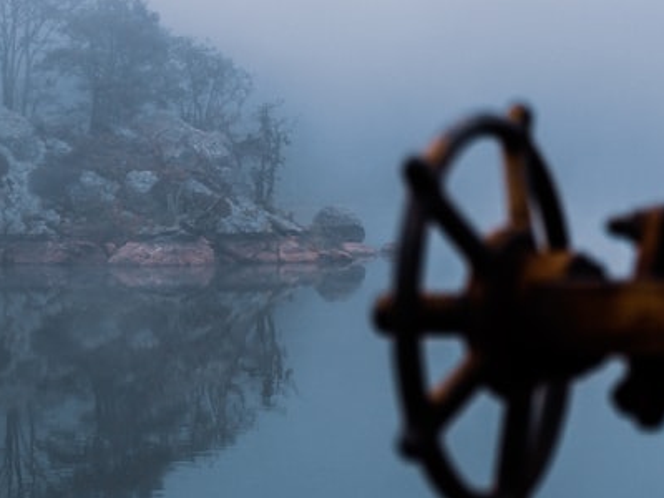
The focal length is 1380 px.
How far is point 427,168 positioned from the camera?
3.67 metres

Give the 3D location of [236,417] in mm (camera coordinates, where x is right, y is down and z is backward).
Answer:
(-3087, 5439, -44427)

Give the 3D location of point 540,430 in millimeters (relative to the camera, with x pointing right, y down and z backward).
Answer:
(661, 581, -4484)

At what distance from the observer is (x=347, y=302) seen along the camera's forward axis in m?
74.4

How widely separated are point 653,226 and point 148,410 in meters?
42.2

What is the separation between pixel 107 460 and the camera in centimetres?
3893

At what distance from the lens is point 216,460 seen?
3858 centimetres

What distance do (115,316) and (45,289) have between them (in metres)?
11.5

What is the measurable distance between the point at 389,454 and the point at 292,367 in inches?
543

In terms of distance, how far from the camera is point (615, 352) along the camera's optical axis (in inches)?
149

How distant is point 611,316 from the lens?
376cm

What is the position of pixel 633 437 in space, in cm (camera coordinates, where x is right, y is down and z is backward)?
(853, 537, -4020)

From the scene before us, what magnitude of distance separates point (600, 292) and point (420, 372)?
1.71 ft

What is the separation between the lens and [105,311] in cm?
6789

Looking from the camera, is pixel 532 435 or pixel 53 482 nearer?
pixel 532 435

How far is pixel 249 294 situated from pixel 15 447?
120ft

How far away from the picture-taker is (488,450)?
118ft

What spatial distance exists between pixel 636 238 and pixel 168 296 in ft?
233

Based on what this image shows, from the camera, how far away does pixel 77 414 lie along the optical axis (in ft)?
146
